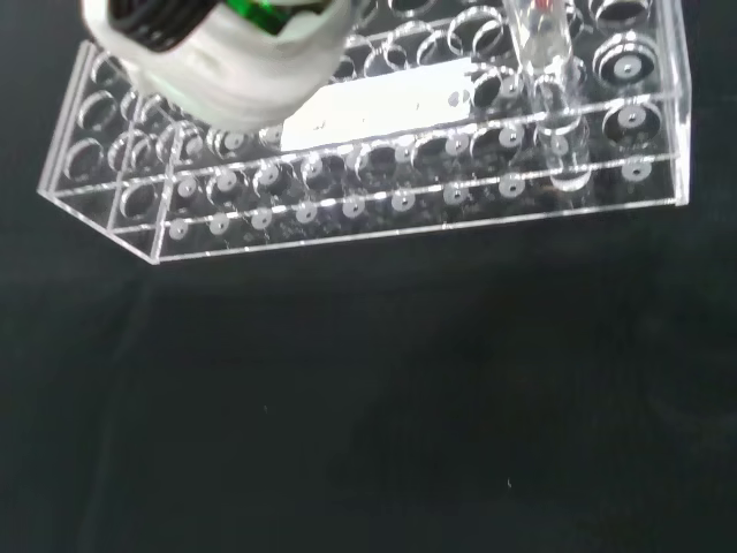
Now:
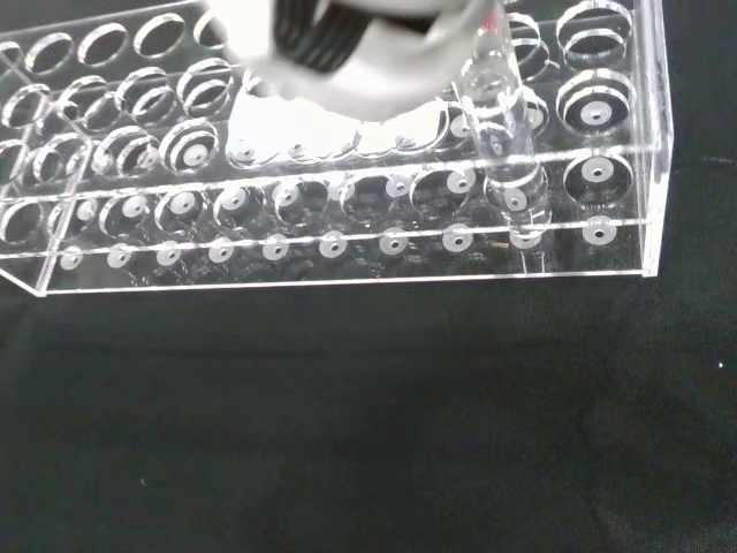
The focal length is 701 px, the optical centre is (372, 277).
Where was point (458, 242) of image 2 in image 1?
[512, 189]
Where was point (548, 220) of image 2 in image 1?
[590, 163]
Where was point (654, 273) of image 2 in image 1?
[686, 201]
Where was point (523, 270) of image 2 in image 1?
[571, 207]
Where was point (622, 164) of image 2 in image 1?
[651, 110]
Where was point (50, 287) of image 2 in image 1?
[161, 255]
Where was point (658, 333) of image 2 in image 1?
[692, 251]
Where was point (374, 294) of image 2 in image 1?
[443, 239]
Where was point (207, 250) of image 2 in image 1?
[295, 213]
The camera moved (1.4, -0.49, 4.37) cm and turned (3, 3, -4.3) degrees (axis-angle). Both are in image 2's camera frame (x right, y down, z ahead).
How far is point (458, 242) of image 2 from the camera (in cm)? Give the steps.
In image 1: (512, 189)
Lens distortion: small
Corrected for the turn = (512, 189) rotated by (-3, -3, 4.3) degrees = (478, 236)
Parallax in x = 478 - 458 = 20 px
Pixels from centre = 478 - 372 = 106 px
Depth = (focal length * move right - pixels from centre * move ahead) / parallax = (701 * 1.4 - 106 * 4.37) / 20 = (981.4 - 463.22) / 20 = 518.18 / 20 = 25.9 cm
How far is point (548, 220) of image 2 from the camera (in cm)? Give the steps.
In image 1: (590, 163)
Lens distortion: small
Corrected for the turn = (590, 163) rotated by (-3, -3, 4.3) degrees = (555, 217)
Parallax in x = 555 - 548 = 7 px, too small to triangulate
Depth by eye ~ 22.2 cm
